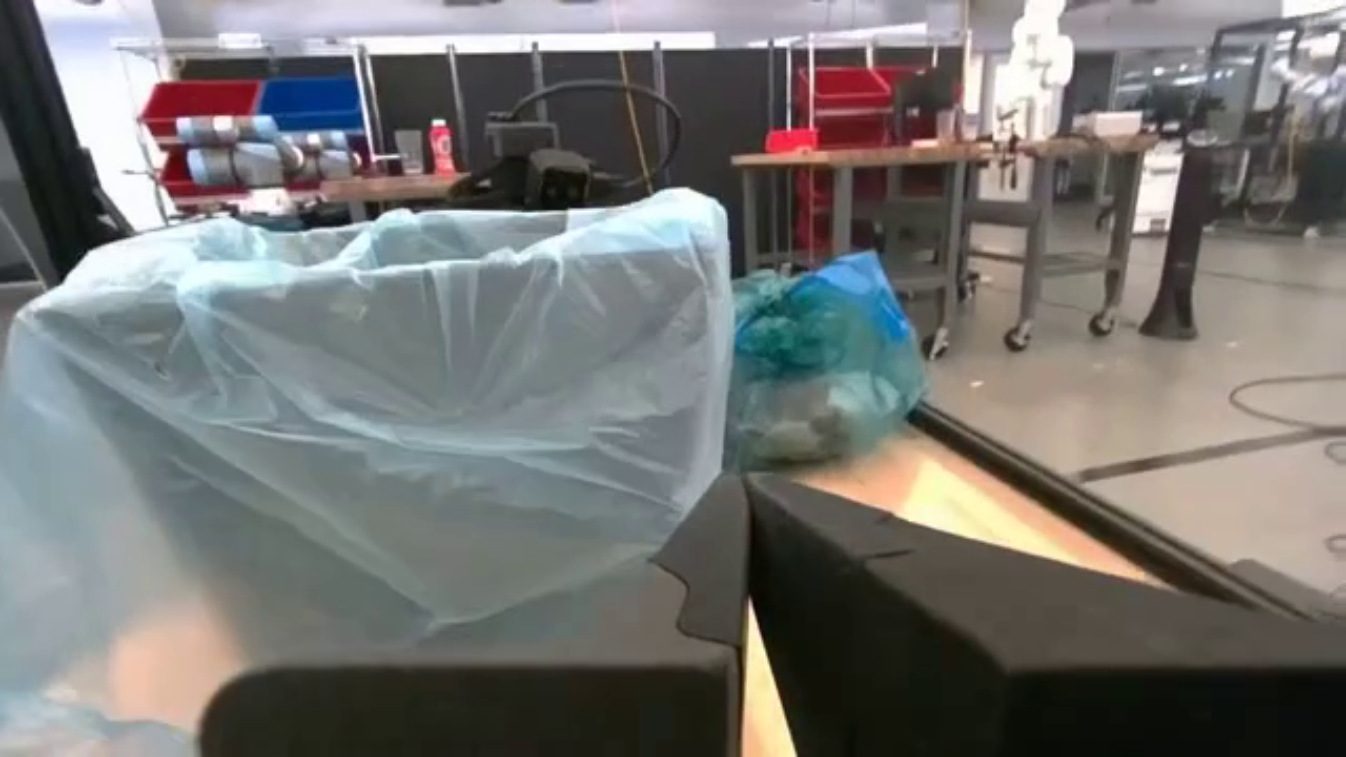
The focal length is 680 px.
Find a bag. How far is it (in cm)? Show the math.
Position in the image: (829, 366)
Edge pixels: (803, 274), (832, 459)
Size in pixels = √((832 - 803)² + (459 - 274)²) = 187 px
True size ≈ 16.0 cm
Distance = focal length × true size / size in pixels = 680 × 16.0 / 187 = 58.2 cm
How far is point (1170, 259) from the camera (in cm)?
360.3
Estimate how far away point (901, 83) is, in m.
3.636
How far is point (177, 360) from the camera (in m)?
0.174
